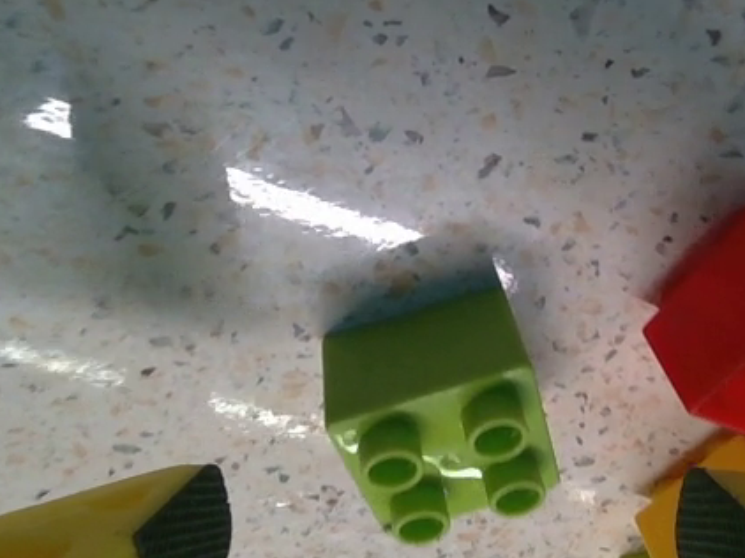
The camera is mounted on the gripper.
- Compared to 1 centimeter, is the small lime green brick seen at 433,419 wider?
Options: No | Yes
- Yes
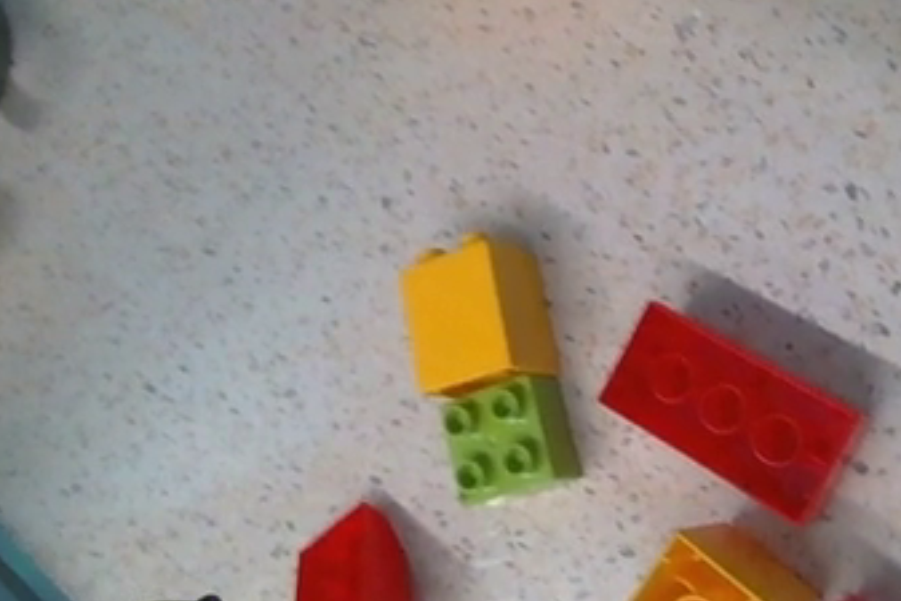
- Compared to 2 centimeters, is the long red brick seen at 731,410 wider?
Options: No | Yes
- Yes
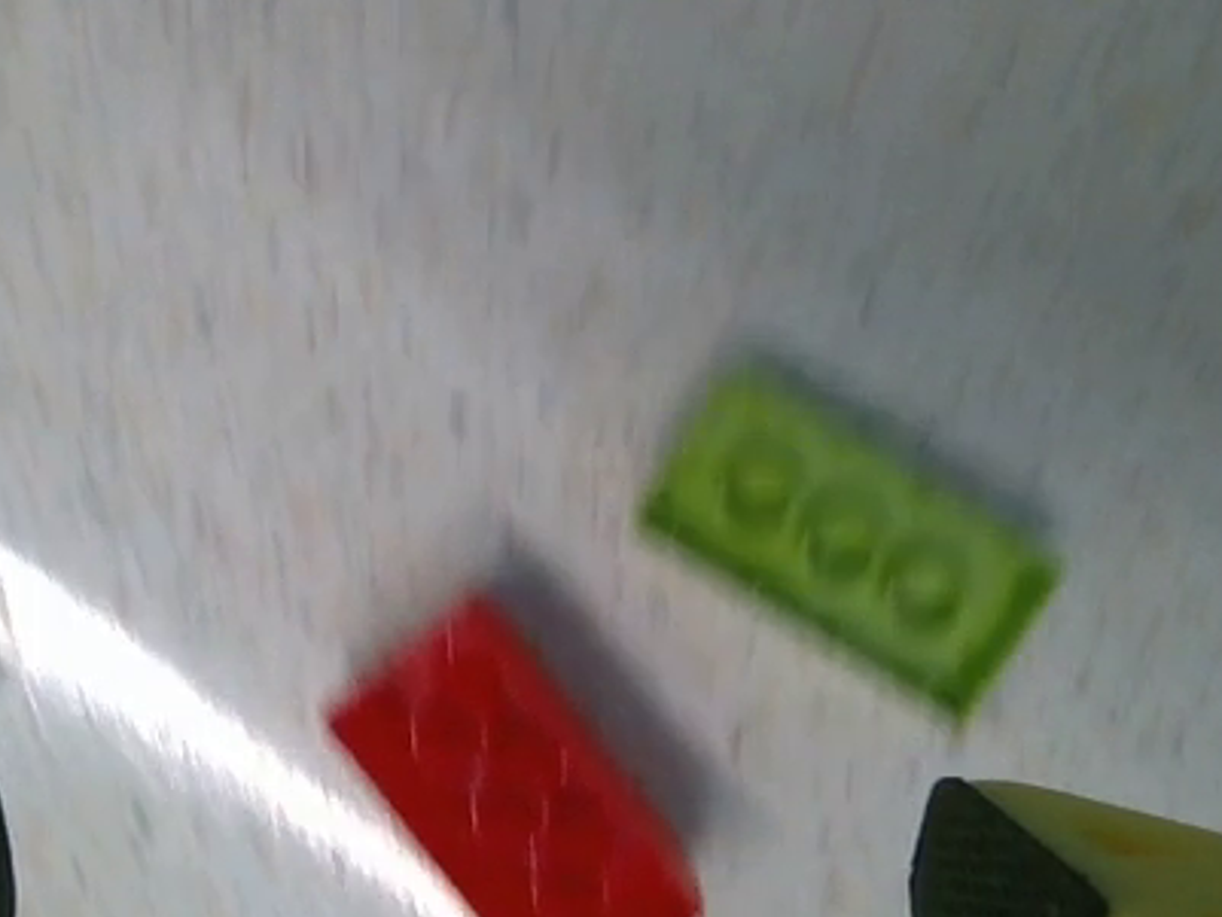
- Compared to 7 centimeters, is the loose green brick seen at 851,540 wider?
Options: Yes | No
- No
